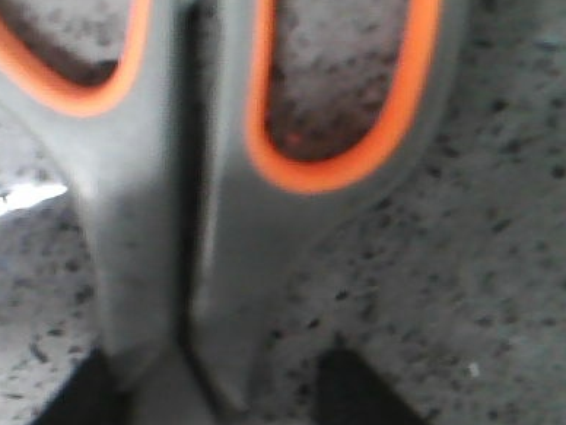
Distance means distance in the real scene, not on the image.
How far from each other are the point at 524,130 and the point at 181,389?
6.4 cm

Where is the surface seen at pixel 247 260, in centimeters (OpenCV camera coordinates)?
(-0.5, 0.7, 10.1)

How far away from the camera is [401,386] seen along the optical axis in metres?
0.12

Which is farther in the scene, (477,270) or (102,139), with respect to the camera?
(477,270)

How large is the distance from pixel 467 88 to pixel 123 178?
0.05 m

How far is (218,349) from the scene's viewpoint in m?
0.11

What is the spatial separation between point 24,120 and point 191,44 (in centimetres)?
2.5

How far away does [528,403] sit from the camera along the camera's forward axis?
12.3cm

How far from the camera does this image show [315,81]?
0.337ft

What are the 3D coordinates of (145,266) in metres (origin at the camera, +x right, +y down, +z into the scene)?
(-0.020, 0.008, 0.100)

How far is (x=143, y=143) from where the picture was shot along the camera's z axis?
9.4 cm

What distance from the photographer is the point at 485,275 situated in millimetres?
116

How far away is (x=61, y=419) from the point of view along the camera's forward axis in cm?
8.9

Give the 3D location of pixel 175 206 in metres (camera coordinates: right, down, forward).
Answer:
(-0.015, -0.001, 0.099)

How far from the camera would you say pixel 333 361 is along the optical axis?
0.361 ft

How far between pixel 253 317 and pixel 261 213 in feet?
0.05

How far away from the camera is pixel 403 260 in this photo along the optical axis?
114 mm

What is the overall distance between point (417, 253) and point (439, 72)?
0.03m

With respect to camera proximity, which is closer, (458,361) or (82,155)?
(82,155)

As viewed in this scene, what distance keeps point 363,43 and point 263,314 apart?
41 mm
